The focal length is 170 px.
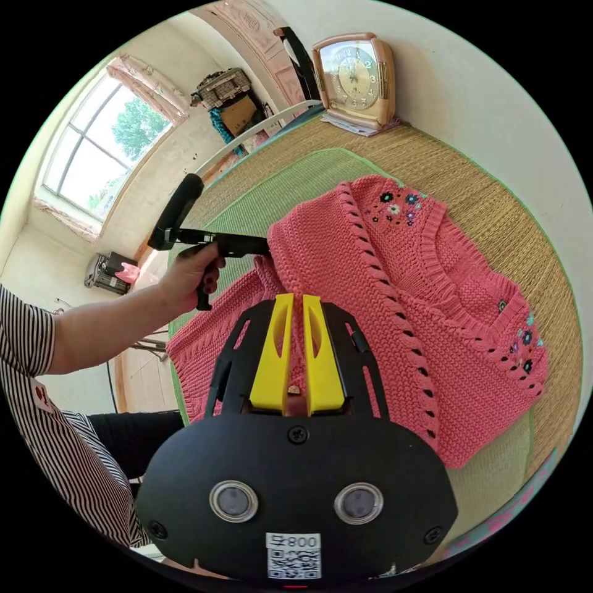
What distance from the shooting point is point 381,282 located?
0.661 ft

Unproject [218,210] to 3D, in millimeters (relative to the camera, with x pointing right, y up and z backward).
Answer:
(-264, 294, -485)

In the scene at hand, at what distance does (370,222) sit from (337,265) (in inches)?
3.80

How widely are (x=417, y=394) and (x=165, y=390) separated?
2045mm

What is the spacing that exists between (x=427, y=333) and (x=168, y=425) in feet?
1.805

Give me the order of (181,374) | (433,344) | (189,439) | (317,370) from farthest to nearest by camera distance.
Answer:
(181,374) → (433,344) → (317,370) → (189,439)

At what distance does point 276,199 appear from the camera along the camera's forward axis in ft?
1.256

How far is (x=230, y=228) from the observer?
1.385ft

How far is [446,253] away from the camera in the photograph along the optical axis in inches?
7.72

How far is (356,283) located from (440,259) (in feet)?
0.449

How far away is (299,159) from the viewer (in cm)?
40.2

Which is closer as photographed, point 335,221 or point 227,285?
point 335,221

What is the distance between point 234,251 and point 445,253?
12.18 inches

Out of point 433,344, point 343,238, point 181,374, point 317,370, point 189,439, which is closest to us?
point 189,439

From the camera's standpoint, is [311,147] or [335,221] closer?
[335,221]

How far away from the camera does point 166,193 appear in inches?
70.90

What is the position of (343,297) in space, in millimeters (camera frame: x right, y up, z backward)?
(54, 6, -214)

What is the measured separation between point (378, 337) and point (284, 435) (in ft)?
0.569

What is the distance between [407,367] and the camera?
0.544 feet

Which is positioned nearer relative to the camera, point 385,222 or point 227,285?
point 385,222

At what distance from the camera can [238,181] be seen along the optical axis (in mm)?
501

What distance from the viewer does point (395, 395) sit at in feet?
0.536

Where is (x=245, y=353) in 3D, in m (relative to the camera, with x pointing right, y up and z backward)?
(-0.025, -0.024, -0.077)
